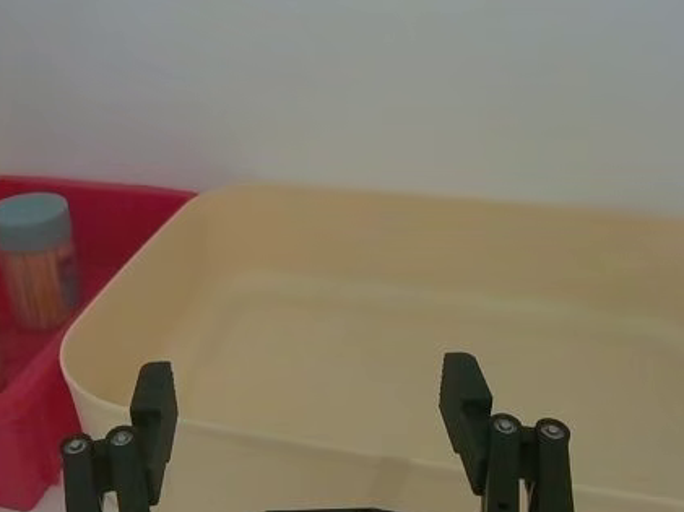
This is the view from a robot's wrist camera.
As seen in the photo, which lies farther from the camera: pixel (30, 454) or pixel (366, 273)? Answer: pixel (366, 273)
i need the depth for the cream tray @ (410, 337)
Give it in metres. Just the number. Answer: 0.430
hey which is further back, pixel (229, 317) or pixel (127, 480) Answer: pixel (229, 317)
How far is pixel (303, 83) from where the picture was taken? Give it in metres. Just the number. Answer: 0.429
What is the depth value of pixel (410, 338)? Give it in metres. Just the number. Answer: 0.429
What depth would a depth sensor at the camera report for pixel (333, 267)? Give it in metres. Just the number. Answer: 0.469
